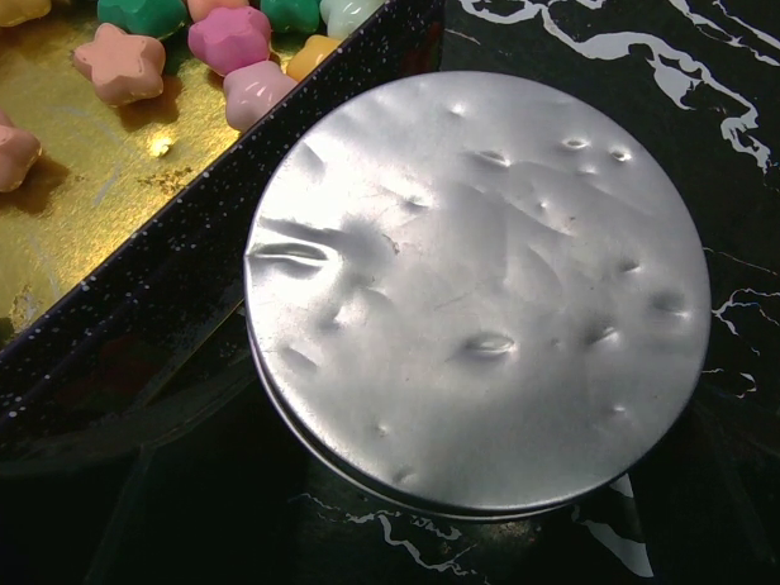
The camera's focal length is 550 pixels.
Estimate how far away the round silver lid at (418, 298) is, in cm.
9.4
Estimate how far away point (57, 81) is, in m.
0.166
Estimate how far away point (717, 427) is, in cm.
8.6
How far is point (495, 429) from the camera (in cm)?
8.5
